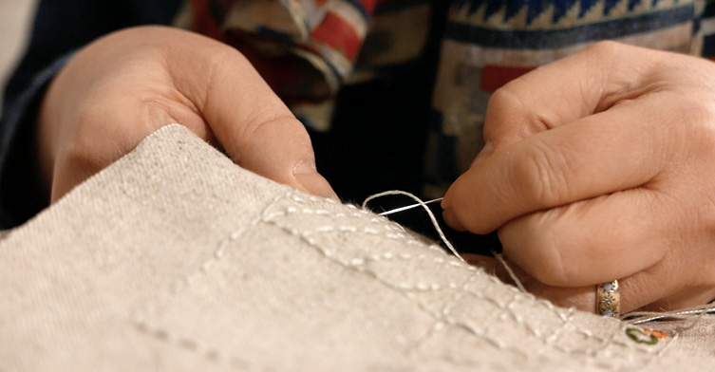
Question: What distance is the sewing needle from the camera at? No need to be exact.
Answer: 26 cm.

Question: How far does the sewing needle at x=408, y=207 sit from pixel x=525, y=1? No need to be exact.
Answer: 9 cm.

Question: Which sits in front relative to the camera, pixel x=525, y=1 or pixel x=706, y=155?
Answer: Pixel x=706, y=155.

